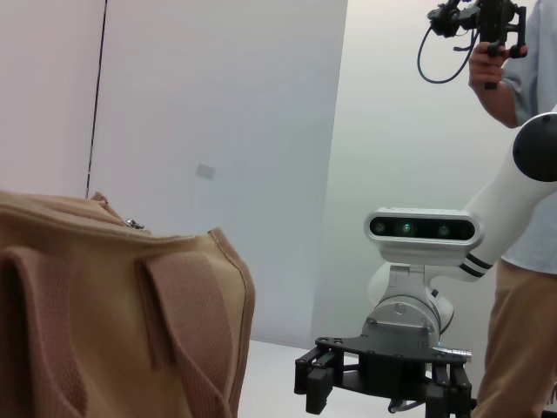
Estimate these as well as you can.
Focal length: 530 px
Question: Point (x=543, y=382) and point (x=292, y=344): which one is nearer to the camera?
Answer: point (x=292, y=344)

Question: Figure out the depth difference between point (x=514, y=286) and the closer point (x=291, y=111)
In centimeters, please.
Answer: 41.2 centimeters

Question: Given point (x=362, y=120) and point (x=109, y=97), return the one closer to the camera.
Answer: point (x=109, y=97)

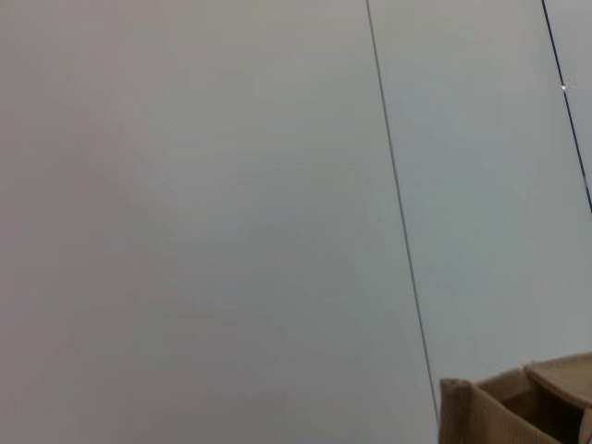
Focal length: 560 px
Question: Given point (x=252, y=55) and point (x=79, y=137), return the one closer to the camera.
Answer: point (x=79, y=137)

